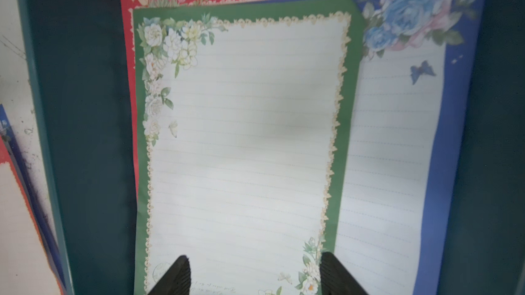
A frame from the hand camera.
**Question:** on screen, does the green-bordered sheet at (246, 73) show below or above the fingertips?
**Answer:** Above.

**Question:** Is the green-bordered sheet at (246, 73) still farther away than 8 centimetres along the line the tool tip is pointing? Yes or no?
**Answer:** Yes.

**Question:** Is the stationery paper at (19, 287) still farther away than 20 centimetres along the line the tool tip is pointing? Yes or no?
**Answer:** No.

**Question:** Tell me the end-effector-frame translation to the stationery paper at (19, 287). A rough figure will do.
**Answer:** 0.31 metres to the left, 0.19 metres down, 0.10 metres forward.

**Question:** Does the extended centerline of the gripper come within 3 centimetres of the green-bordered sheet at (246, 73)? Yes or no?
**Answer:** No.

